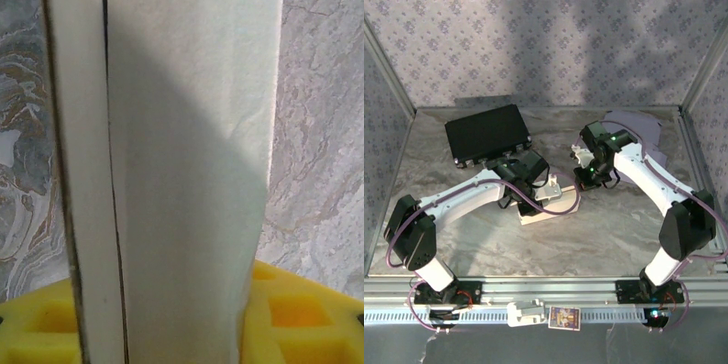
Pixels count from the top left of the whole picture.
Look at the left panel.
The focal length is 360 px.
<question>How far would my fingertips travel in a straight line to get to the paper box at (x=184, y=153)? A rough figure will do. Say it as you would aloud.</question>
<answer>Two inches.</answer>
